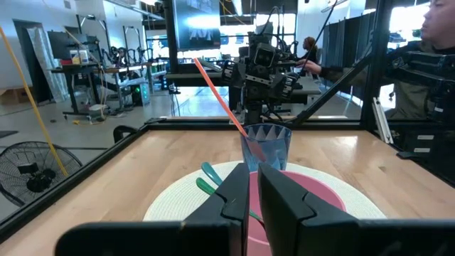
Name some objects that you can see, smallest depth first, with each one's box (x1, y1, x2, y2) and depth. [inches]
1. pink bowl: [247, 171, 346, 256], 8.4 in
2. green spoon: [196, 178, 264, 225], 11.0 in
3. teal spoon: [201, 162, 262, 221], 12.1 in
4. blue plastic cup: [240, 124, 291, 171], 14.3 in
5. white round placemat: [144, 161, 386, 221], 16.2 in
6. black monitor: [173, 0, 221, 50], 51.5 in
7. black fan: [0, 142, 82, 206], 59.0 in
8. black desk: [50, 63, 100, 120], 158.2 in
9. black monitor: [48, 31, 87, 60], 160.9 in
10. black monitor: [85, 36, 102, 62], 173.7 in

